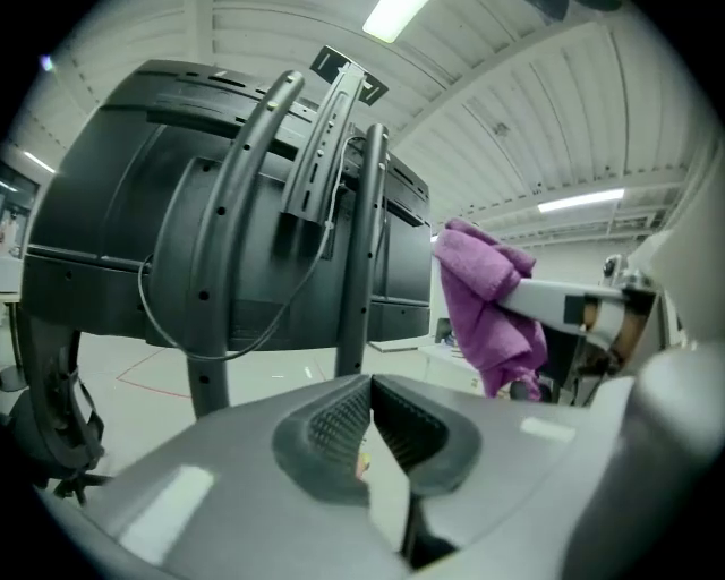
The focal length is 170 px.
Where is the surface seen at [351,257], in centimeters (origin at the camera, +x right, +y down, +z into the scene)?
(-2.3, -5.4, 27.6)

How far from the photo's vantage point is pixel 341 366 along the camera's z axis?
10.64 inches

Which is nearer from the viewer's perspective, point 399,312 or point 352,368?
point 352,368

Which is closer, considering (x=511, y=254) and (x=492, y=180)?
(x=511, y=254)

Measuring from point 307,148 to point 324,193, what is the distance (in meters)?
0.088

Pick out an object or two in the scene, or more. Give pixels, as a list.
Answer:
- cloth [487,298]

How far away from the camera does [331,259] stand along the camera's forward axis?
0.323m

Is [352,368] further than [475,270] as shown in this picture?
Yes

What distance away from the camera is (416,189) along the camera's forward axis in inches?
17.83

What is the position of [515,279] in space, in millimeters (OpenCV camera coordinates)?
(113, -9, 105)

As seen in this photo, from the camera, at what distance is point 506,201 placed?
85.34 inches

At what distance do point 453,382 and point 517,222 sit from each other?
11.437ft

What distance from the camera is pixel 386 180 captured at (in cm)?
37.2

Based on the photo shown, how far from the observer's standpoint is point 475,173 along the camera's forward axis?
5.917 feet

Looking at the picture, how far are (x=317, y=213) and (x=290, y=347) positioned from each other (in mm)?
229

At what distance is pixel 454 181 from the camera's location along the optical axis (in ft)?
6.746

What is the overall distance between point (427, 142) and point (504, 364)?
2.272 m

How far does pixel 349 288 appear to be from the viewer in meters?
0.273
